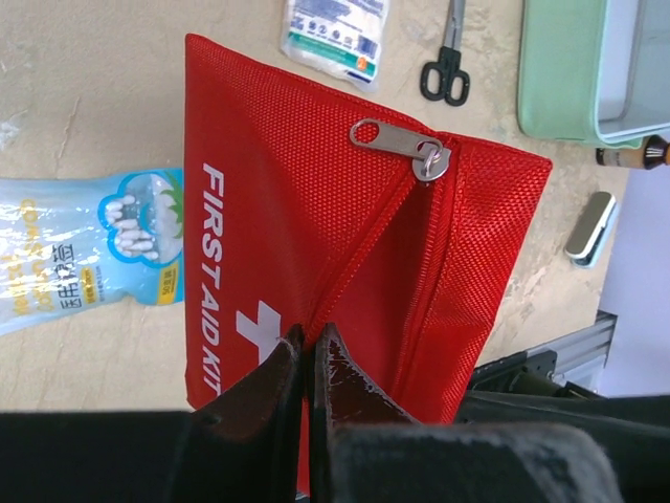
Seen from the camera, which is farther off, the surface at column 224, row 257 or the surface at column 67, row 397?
the surface at column 67, row 397

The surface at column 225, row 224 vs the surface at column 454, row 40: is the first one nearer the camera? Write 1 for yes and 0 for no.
1

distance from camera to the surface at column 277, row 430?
0.069 m

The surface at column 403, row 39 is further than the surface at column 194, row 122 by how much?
0.214 m

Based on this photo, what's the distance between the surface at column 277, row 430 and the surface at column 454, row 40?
0.418 m

